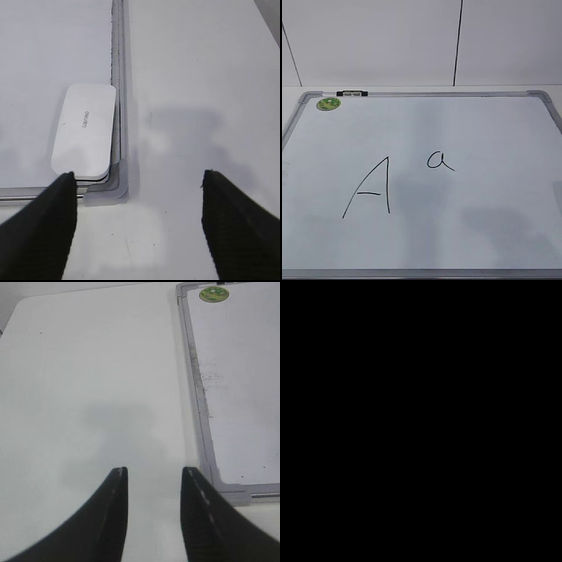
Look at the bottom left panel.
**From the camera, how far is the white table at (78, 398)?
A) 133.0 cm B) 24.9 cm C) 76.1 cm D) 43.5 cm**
D

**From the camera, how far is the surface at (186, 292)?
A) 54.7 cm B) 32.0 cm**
A

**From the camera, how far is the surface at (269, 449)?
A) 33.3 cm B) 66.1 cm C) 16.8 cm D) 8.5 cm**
A

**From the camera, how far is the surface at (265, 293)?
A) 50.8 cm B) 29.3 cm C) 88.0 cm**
A

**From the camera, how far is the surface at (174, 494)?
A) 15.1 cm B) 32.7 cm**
B

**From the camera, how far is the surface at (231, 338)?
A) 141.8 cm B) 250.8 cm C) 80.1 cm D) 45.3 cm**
D

